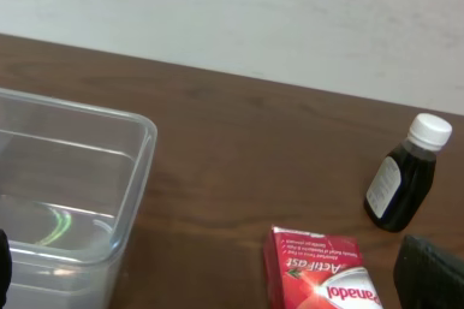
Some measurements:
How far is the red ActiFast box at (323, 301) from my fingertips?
Roughly 188 mm.
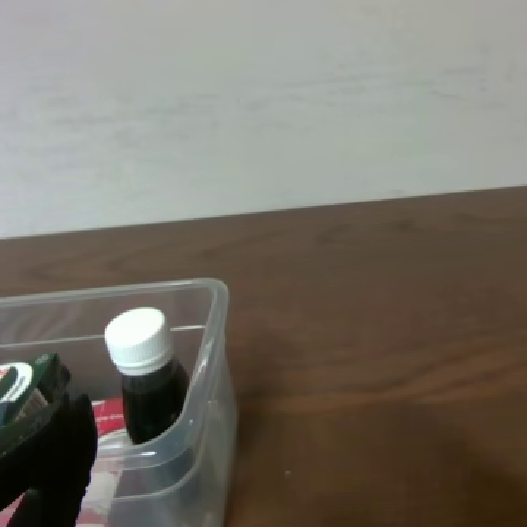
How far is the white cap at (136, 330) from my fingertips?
Roughly 158 mm.
